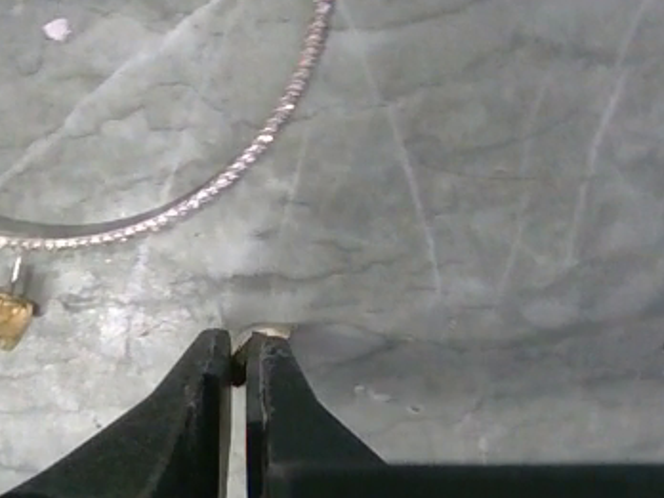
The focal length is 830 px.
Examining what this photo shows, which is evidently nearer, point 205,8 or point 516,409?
point 205,8

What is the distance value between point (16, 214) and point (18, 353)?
2.9 cm

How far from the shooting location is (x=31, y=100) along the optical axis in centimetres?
14.3

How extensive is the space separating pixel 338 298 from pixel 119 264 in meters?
0.041

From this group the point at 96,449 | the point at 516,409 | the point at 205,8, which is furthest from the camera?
the point at 516,409

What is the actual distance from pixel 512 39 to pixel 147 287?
0.256 feet

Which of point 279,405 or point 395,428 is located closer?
point 279,405

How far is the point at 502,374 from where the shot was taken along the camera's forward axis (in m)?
0.159

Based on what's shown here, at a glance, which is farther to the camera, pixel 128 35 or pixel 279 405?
pixel 128 35

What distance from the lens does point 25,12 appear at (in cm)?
13.8

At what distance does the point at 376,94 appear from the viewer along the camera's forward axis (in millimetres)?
141

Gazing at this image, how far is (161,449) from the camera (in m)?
0.089

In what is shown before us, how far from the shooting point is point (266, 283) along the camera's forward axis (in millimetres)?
153

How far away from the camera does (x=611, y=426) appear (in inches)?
6.37

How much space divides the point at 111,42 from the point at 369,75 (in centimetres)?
4.4

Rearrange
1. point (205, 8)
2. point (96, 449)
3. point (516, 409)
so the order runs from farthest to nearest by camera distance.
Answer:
1. point (516, 409)
2. point (205, 8)
3. point (96, 449)

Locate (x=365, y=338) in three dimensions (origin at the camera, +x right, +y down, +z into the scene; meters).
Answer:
(0.006, 0.017, 0.157)

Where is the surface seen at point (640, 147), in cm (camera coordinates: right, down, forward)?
(5.2, -1.7, 14.3)

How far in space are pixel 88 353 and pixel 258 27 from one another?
71 millimetres

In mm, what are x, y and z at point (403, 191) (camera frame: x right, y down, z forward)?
(12, -10, 147)

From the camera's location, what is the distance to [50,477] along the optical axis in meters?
0.083

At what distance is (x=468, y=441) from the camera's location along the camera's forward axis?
0.537 feet
